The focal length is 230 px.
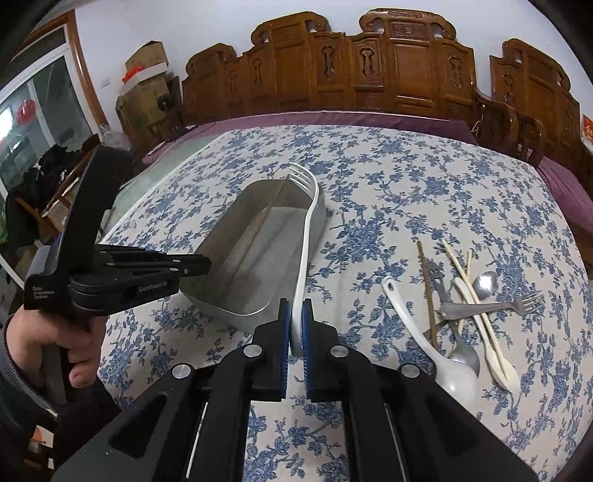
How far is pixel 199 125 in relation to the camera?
1.578 meters

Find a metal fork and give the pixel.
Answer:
[493,306]

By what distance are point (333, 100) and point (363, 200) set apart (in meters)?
1.063

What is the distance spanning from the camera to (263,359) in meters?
0.076

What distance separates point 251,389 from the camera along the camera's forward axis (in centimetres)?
6.5

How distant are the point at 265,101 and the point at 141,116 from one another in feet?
3.573

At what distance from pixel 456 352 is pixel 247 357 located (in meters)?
0.208

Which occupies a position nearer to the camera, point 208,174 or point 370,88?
point 208,174

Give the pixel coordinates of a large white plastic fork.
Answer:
[305, 237]

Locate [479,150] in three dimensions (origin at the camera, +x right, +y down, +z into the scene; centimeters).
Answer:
(49.2, -26.5, 41.6)

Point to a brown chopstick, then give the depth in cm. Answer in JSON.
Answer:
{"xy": [427, 289], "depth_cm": 22.4}

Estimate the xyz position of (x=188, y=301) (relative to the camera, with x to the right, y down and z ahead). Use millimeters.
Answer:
(-144, 69, 279)

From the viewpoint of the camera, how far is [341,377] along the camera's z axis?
0.069 m

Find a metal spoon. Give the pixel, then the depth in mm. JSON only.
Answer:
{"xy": [485, 283], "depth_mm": 190}

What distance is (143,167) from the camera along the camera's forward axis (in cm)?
137.5

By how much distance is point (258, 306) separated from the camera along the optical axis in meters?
0.256

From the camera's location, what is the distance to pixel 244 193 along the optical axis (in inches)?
13.03

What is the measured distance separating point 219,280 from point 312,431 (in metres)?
0.215

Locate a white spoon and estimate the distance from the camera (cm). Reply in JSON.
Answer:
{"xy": [441, 359], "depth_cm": 16.1}

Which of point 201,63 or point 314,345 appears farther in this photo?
point 201,63

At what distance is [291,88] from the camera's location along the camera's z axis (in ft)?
3.725

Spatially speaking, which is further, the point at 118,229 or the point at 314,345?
the point at 118,229
